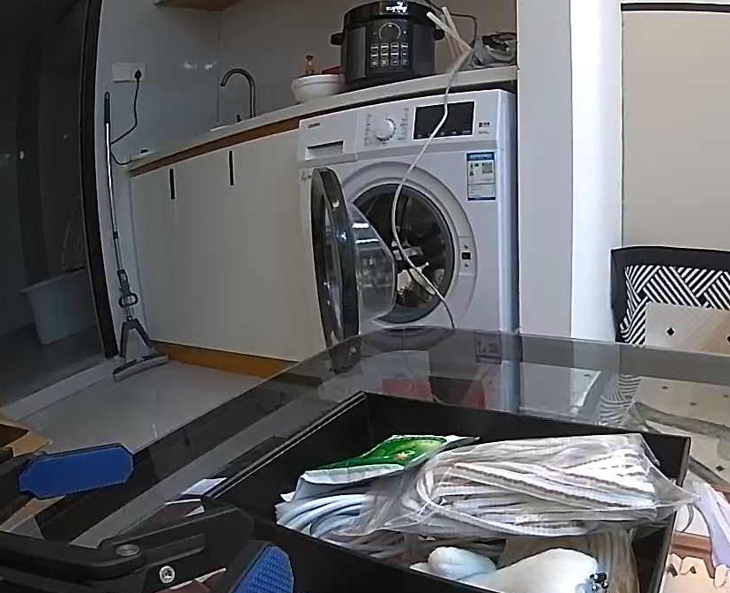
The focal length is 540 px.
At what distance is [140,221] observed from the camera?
2.244m

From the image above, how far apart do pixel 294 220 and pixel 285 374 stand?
113.5cm

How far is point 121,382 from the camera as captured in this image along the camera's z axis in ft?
6.994

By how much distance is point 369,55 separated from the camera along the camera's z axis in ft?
4.538

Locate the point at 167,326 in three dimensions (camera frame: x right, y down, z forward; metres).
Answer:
(-0.878, 0.094, 2.273)

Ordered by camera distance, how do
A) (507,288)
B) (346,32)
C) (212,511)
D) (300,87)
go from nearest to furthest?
(212,511)
(507,288)
(346,32)
(300,87)

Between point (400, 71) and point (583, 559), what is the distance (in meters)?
1.423

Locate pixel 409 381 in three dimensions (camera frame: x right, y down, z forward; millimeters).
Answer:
(44, 84, 528)

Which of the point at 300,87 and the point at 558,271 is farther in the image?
the point at 300,87

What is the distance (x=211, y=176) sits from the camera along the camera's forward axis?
1884 mm

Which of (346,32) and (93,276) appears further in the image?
(93,276)

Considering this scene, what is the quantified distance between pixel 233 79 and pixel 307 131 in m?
1.239

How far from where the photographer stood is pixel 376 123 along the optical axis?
1.298 m

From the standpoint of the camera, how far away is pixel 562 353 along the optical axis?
57.2 cm

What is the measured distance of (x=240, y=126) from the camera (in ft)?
5.691

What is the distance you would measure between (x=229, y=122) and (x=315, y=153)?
1254 millimetres

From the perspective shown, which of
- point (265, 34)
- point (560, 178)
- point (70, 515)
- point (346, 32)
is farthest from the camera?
point (265, 34)

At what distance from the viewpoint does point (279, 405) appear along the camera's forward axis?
50.1 cm

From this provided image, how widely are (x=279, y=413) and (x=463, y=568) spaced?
33.9 cm

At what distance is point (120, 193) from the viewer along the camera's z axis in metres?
2.216

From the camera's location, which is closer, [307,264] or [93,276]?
[307,264]

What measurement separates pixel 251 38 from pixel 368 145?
4.783ft

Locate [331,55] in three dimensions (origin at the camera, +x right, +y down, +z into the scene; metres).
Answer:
(-0.188, -0.987, 2.075)
